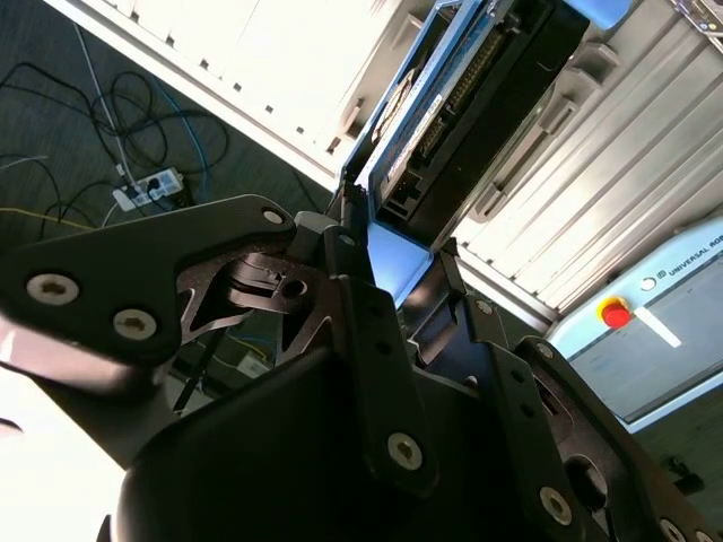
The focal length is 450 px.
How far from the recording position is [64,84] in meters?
1.26

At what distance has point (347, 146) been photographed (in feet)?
1.64

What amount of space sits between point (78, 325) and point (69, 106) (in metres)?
1.54

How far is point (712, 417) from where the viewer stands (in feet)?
5.65

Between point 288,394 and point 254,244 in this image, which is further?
point 254,244

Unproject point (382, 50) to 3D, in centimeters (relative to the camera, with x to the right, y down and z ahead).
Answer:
(2.3, -21.7, 44.2)

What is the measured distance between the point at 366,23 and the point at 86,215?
135.8 cm

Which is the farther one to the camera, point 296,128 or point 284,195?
point 284,195

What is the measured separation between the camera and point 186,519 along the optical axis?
2.03 inches

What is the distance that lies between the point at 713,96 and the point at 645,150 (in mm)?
74

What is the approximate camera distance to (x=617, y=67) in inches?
15.99

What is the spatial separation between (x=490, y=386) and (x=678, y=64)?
50.2cm

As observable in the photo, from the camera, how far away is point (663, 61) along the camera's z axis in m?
0.43

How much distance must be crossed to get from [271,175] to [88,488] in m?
1.35

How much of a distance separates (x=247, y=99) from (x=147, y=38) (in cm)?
11.4

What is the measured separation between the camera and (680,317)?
537 mm

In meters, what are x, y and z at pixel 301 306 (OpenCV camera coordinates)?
(-0.015, 0.010, 0.113)

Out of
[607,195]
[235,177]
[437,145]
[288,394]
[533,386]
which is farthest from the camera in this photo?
[235,177]

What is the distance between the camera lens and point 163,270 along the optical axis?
0.08 meters

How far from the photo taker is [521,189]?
1.663 feet

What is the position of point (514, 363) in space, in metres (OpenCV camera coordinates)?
(0.034, 0.021, 0.099)

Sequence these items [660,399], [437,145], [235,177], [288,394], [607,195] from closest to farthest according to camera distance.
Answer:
[288,394] < [437,145] < [607,195] < [660,399] < [235,177]

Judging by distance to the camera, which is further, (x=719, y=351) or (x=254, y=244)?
(x=719, y=351)
